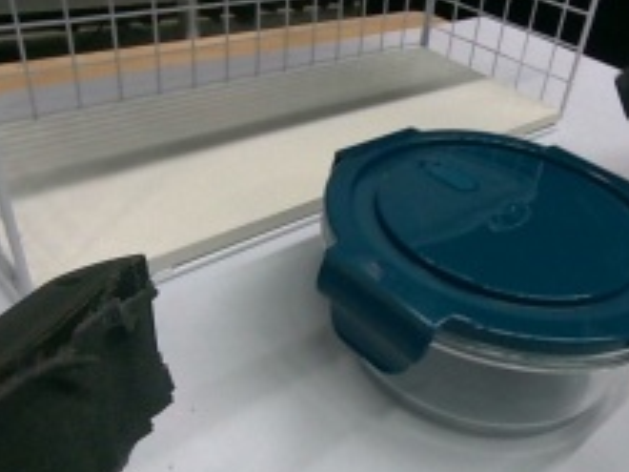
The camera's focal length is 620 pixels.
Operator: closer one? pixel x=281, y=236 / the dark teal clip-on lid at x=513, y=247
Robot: The dark teal clip-on lid at x=513, y=247 is the nearer one.
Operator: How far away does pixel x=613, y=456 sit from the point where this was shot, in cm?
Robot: 22.7cm or so.
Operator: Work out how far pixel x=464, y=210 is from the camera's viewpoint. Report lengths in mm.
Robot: About 245mm from the camera.
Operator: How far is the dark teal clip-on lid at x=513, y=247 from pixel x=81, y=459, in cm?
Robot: I get 18.2cm.
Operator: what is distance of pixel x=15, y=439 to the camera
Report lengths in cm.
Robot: Close to 6.5cm.
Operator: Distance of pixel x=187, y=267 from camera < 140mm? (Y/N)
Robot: N.
